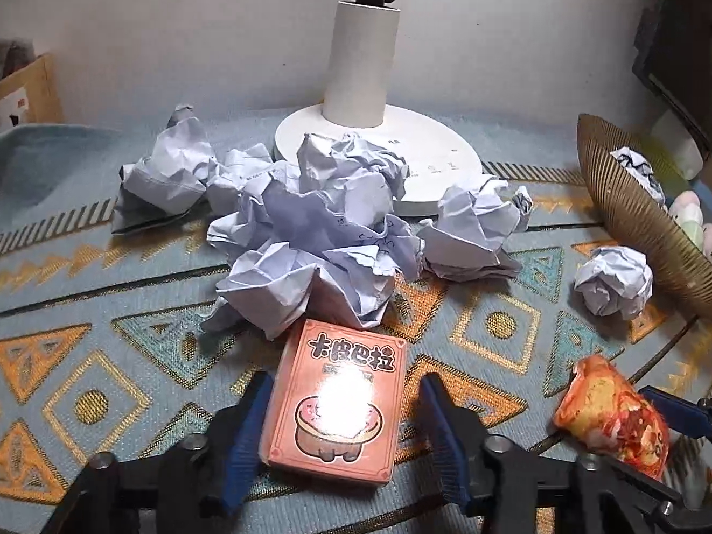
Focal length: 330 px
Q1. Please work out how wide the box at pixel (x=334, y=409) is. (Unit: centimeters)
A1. Probably around 4.4cm.

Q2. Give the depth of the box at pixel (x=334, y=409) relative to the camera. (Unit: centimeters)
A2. 10.5cm, roughly.

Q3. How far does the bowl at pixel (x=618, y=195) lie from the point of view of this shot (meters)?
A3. I'd say 0.173m.

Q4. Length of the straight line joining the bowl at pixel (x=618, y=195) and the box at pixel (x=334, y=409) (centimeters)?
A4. 24.2cm

